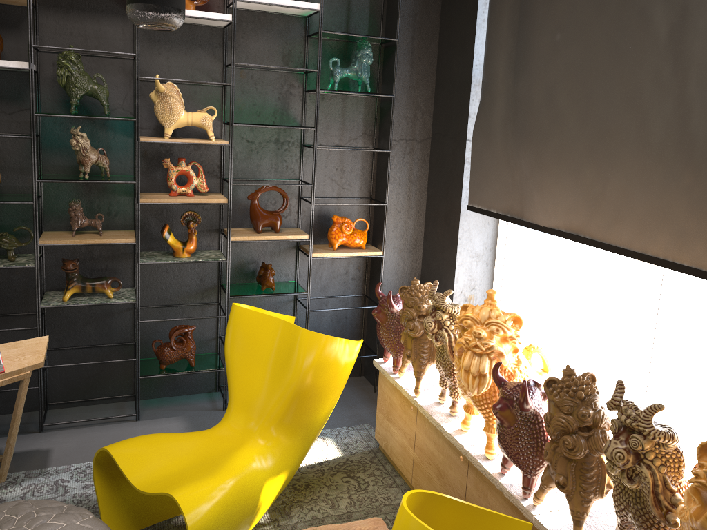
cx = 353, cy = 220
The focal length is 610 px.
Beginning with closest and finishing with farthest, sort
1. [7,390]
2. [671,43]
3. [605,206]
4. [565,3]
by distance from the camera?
[671,43], [605,206], [565,3], [7,390]

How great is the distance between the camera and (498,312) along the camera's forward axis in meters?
2.27

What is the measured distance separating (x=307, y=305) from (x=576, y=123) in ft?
6.31

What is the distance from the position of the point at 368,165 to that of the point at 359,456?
1.81m

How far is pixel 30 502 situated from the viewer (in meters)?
2.25

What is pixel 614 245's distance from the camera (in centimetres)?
254

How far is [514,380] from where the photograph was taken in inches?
90.2

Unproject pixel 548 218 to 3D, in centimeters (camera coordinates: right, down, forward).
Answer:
(93, -1, 291)

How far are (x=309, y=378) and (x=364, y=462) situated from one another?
0.91 meters

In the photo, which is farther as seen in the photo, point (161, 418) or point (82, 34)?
point (161, 418)

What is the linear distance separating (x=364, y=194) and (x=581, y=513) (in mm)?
2556

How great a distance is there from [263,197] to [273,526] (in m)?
1.91

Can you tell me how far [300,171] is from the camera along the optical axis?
390cm

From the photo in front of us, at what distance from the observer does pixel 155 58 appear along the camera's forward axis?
3.48 m

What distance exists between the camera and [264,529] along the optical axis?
2.65 meters

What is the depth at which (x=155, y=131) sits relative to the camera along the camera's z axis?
3.55 metres

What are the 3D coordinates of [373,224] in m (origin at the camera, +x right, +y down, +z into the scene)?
(0.13, 0.03, 4.15)

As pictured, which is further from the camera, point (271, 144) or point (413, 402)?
point (271, 144)

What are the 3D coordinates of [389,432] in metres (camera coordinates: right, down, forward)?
(0.19, 1.10, 3.17)

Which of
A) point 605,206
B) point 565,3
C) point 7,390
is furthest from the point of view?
point 7,390

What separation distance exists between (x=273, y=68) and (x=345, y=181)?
33.7 inches

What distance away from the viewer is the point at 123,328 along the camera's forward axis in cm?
368

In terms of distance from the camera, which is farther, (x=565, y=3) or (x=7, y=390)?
(x=7, y=390)
